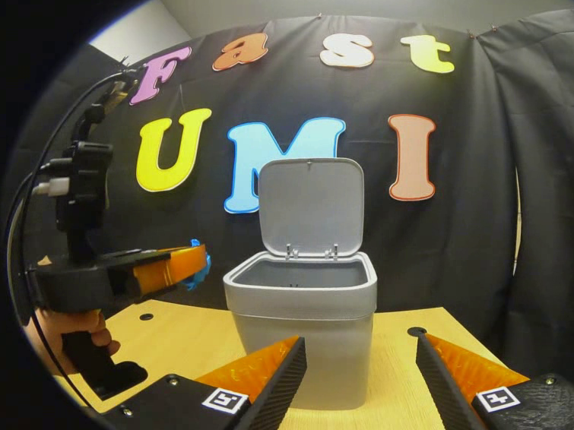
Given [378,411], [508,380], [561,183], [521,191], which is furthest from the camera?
[521,191]

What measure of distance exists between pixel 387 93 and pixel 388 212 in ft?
1.410

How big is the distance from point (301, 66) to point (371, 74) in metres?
0.230

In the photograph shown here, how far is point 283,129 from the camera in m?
0.667

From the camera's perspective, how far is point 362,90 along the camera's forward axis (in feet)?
2.077

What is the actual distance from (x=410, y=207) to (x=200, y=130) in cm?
71.6

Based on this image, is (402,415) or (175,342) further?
(175,342)

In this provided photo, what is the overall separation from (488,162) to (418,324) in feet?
2.019

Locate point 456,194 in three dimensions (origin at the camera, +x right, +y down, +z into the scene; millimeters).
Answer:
(516, -88, 613)

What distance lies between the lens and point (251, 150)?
0.677 meters

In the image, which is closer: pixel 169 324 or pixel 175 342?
pixel 175 342

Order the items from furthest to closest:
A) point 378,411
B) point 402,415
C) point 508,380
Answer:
point 378,411 > point 402,415 > point 508,380

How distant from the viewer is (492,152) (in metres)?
0.531

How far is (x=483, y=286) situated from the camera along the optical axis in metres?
0.571

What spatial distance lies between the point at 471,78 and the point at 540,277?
2.676 ft

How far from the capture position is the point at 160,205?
0.740 metres

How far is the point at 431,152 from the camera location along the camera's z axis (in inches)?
24.06

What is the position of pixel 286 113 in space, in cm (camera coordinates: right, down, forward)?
(-2.2, -34.0, 66.7)

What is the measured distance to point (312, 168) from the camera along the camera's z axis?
404mm

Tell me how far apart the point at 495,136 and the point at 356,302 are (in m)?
0.752

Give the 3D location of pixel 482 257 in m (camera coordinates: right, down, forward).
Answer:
(0.614, 0.146, 0.573)

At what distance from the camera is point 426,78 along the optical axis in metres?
0.596

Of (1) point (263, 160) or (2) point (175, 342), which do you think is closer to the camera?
(2) point (175, 342)
